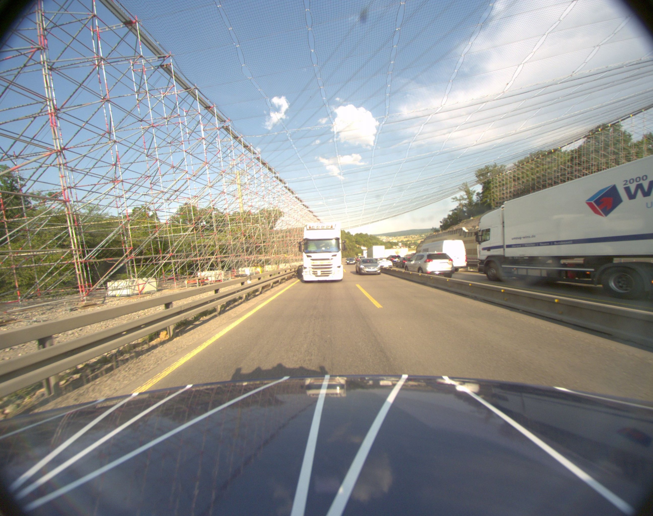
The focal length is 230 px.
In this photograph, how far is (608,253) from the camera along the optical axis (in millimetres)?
7028

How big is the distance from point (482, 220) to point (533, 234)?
3680 mm

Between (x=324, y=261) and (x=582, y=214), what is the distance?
35.0ft

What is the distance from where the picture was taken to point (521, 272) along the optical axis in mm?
10311

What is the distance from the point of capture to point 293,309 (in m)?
7.58

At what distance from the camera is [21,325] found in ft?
25.3

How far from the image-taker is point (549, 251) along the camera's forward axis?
29.2 ft

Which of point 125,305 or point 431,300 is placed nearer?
point 431,300

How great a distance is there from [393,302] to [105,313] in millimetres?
11061

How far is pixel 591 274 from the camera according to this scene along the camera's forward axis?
24.8ft

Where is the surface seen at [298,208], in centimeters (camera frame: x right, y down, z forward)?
(-701, -1229, 5473)

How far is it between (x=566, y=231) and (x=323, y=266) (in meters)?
10.5

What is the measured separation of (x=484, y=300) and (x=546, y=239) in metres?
4.61

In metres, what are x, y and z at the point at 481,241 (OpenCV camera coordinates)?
(8.70, -1.07, 13.03)

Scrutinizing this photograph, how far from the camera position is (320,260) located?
1360cm

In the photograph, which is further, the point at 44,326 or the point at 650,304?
the point at 44,326

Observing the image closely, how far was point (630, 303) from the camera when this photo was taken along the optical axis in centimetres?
662

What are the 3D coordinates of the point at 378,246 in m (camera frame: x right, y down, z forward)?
(11.61, -3.32, 53.02)

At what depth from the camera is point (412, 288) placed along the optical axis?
11294 millimetres

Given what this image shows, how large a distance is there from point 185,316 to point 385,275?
16.2 metres

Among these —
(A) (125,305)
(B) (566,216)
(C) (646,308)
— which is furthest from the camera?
(A) (125,305)

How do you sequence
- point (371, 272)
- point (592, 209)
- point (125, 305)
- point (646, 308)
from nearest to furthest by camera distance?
point (646, 308) < point (592, 209) < point (125, 305) < point (371, 272)

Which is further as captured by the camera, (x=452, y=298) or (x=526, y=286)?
(x=526, y=286)
